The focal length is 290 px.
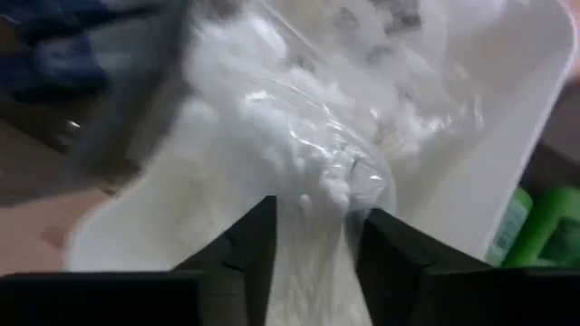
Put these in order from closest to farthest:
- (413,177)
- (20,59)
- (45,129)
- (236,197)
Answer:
(236,197) < (413,177) < (20,59) < (45,129)

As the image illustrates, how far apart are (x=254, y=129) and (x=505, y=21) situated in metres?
0.120

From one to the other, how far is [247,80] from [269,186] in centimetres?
4.9

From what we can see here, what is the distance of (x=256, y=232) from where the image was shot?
76mm

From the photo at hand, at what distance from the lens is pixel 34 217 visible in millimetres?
189

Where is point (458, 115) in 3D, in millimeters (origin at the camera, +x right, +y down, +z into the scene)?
(85, -23, 147)

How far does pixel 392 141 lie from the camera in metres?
0.147

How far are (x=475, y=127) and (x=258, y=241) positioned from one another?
128 millimetres

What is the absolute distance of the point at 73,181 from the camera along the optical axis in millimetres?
192

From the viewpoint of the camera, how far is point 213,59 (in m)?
0.131

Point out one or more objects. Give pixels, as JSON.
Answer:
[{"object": "clear crinkly packet", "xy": [316, 181]}]

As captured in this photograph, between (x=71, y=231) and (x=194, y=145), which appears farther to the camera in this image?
(x=71, y=231)

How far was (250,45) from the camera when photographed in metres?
0.136

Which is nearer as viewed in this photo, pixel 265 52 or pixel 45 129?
pixel 265 52

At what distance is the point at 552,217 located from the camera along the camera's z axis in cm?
17.1

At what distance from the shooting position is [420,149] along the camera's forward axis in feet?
0.486

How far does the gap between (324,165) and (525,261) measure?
0.476ft

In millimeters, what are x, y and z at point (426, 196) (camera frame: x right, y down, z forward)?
(70, 18, 149)
